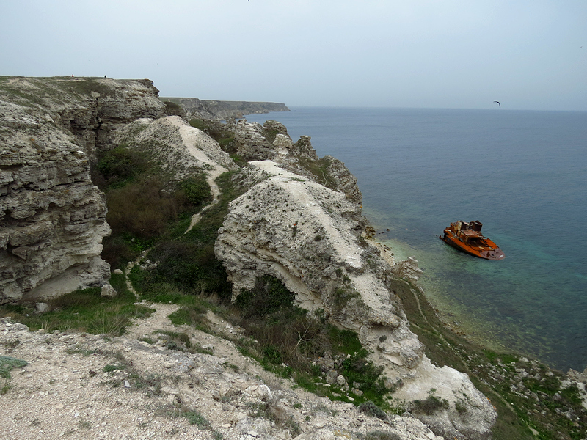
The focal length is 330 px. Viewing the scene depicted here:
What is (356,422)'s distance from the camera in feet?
31.9

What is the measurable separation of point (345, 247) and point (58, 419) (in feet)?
43.2

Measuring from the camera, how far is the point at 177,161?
31.7 m

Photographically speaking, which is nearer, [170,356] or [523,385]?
[170,356]

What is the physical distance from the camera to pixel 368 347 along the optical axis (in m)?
14.0

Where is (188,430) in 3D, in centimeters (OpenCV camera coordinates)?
(-229, 461, 716)

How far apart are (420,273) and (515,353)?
415 inches

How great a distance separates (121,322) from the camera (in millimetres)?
12969

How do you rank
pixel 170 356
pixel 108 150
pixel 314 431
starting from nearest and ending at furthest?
pixel 314 431, pixel 170 356, pixel 108 150

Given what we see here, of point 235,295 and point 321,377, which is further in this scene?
point 235,295

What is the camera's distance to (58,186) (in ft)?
52.0

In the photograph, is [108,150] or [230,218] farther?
[108,150]

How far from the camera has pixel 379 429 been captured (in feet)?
31.4

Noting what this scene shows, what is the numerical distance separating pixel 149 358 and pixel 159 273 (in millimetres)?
11336

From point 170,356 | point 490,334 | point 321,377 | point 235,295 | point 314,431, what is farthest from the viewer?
point 490,334

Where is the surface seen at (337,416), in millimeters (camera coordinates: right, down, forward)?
(1357, 5998, 9977)

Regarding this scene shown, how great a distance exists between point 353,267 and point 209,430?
1017cm

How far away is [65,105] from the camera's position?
3281 centimetres

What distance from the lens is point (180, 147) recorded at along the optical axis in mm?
33312

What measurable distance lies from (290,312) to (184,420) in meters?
9.99

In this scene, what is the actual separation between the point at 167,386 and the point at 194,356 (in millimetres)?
2344

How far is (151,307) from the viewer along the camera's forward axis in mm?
16172

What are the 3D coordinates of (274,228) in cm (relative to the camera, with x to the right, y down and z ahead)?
(-115, 50, 1930)
